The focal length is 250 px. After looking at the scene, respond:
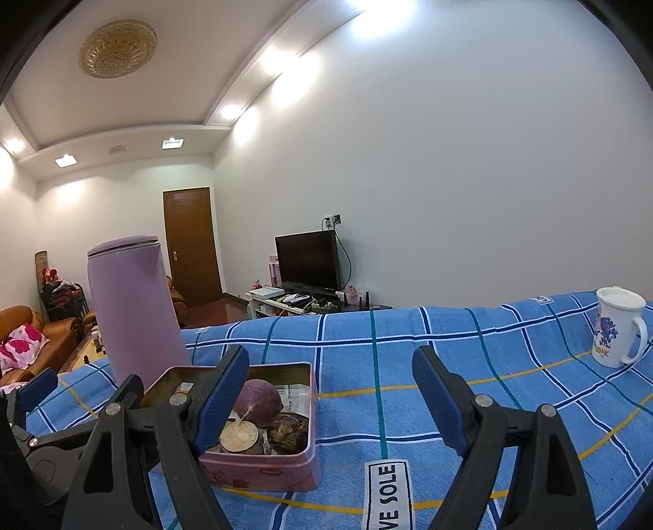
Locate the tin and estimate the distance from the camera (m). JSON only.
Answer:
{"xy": [282, 475], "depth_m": 0.144}

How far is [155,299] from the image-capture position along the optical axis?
0.278 m

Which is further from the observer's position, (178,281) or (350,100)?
(178,281)

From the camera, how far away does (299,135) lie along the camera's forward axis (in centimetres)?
202.3

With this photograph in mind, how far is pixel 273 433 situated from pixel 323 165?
1.996 m

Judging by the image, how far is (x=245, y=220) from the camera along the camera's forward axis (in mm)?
3133

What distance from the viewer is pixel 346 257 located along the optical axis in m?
1.888

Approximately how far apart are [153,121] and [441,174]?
364.5cm

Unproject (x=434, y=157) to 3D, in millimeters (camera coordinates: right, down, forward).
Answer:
(597, -701, 1206)

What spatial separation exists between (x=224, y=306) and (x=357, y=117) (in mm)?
3359

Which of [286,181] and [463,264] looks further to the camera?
[286,181]

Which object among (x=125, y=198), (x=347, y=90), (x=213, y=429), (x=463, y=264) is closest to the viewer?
(x=213, y=429)

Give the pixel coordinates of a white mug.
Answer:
[618,332]

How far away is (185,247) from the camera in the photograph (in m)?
3.760

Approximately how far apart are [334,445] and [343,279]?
1702 mm

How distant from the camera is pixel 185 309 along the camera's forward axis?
2856 mm

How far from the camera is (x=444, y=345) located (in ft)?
1.031

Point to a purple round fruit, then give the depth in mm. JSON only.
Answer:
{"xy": [259, 402], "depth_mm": 220}

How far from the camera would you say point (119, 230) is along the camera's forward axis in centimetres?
293.3

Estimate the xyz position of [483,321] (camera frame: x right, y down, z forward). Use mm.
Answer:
(231, 61, 323)
